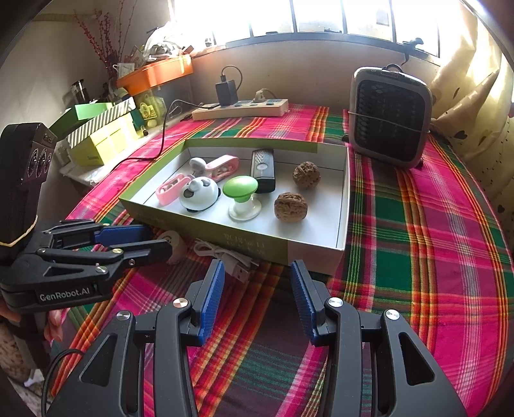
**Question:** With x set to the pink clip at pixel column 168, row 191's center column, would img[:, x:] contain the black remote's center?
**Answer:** yes

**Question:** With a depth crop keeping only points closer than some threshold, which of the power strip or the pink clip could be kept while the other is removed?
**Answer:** the pink clip

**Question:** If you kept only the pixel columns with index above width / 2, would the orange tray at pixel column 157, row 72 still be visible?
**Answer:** no

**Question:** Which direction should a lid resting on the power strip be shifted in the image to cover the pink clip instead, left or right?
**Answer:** left

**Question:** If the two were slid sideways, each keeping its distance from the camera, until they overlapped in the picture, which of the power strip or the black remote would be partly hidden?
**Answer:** the power strip

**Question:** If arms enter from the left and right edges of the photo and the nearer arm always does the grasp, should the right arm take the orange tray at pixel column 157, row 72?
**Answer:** no

